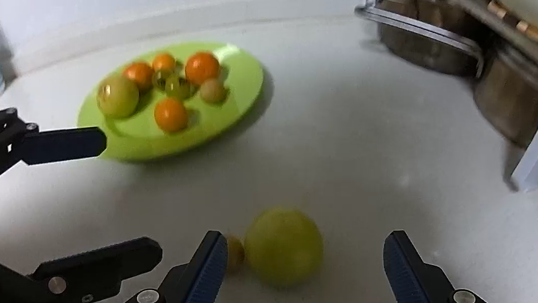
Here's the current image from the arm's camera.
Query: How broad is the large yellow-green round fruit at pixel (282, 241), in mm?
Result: Close to 46 millimetres.
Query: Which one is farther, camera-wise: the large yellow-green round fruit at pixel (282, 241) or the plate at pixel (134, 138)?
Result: The plate.
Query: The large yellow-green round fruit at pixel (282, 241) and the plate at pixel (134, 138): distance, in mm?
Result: 199 millimetres or so.
